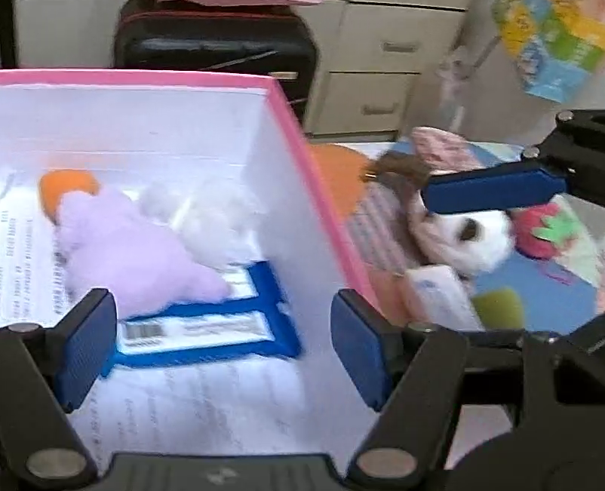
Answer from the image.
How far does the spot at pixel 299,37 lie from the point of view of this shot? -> roughly 96.0 centimetres
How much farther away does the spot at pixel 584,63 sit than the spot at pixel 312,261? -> roughly 58.8 centimetres
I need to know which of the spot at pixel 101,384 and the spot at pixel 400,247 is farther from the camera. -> the spot at pixel 400,247
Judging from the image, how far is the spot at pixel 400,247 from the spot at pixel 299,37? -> roughly 62.8 centimetres
